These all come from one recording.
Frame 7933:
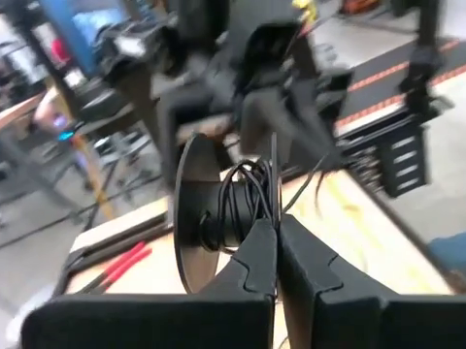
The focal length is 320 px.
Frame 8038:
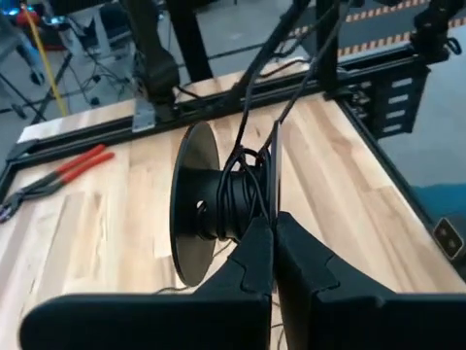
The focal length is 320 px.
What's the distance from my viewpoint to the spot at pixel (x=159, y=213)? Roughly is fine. 0.6 meters.
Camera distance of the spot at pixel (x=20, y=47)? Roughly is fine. 2.9 meters.
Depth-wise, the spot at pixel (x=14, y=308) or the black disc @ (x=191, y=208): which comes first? The black disc @ (x=191, y=208).
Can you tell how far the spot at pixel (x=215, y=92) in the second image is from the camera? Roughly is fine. 0.8 meters.
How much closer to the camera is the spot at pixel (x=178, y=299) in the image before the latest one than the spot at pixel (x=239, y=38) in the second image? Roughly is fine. 2.8 meters.
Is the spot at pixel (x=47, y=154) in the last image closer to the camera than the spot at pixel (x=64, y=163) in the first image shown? Yes.
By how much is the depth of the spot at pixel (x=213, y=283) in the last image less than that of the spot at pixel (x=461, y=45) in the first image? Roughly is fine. 2.5 meters.
